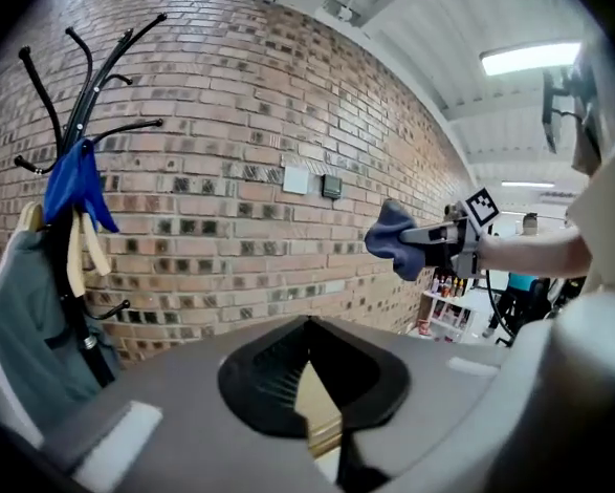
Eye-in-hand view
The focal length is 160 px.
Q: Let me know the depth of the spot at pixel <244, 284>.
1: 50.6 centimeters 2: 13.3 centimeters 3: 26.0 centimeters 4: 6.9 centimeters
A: 1: 50.6 centimeters
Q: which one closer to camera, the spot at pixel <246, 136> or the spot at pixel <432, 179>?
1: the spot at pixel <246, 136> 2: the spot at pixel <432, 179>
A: 1: the spot at pixel <246, 136>
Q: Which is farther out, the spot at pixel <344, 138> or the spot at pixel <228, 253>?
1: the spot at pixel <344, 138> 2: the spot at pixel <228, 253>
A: 1: the spot at pixel <344, 138>
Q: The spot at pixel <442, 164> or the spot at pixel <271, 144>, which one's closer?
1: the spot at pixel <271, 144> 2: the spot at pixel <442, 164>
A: 1: the spot at pixel <271, 144>
